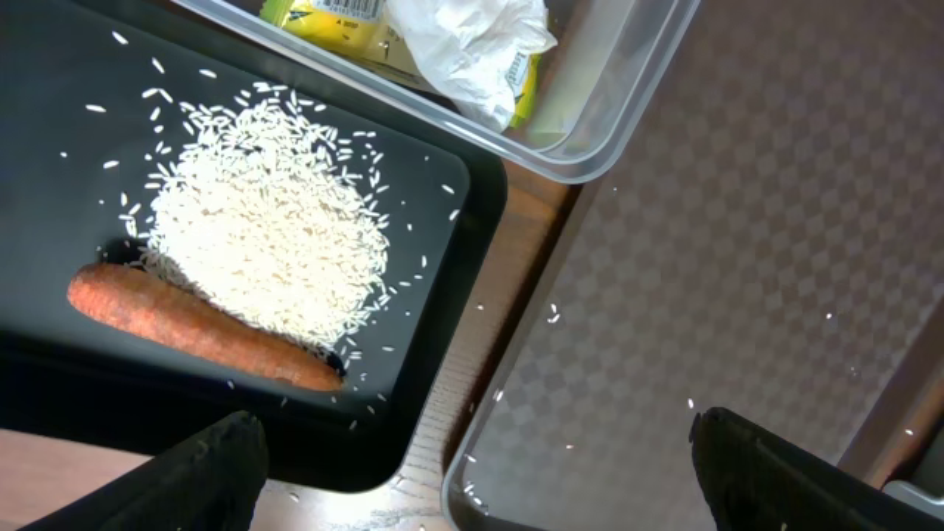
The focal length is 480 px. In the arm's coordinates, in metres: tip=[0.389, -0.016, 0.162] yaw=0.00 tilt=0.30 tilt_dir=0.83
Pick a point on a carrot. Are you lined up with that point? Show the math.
Carrot: pixel (120, 295)
Where the gripper would land: (409, 256)
Gap right in the picture ≈ -0.128 m
Gap up in the picture ≈ -0.008 m
Picture right, in the arm's axes = (cos(yaw), sin(yaw)) = (cos(0.00), sin(0.00)) = (1.000, 0.000)
Picture up, in the arm's axes = (-sin(yaw), cos(yaw)) = (0.000, 1.000)
Move = gap right × picture right + gap up × picture up = -0.128 × (1.000, 0.000) + (-0.008) × (0.000, 1.000) = (-0.128, -0.008) m
Goal = tip + move = (0.389, -0.016) + (-0.128, -0.008) = (0.261, -0.024) m
Distance to move = √((-0.128)² + (-0.008)²) = 0.128 m
Lined up (within 0.02 m)? 0.128 ≥ 0.02, so no
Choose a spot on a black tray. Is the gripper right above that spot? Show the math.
Black tray: pixel (103, 390)
Where the gripper would land: (409, 256)
Gap right in the picture ≈ -0.154 m
Gap up in the picture ≈ -0.064 m
Picture right, in the arm's axes = (cos(yaw), sin(yaw)) = (cos(0.00), sin(0.00)) = (1.000, 0.000)
Picture up, in the arm's axes = (-sin(yaw), cos(yaw)) = (0.000, 1.000)
Move = gap right × picture right + gap up × picture up = -0.154 × (1.000, 0.000) + (-0.064) × (0.000, 1.000) = (-0.154, -0.064) m
Goal = tip + move = (0.389, -0.016) + (-0.154, -0.064) = (0.235, -0.080) m
Distance to move = √((-0.154)² + (-0.064)²) = 0.167 m
Lined up (within 0.02 m)? 0.167 ≥ 0.02, so no
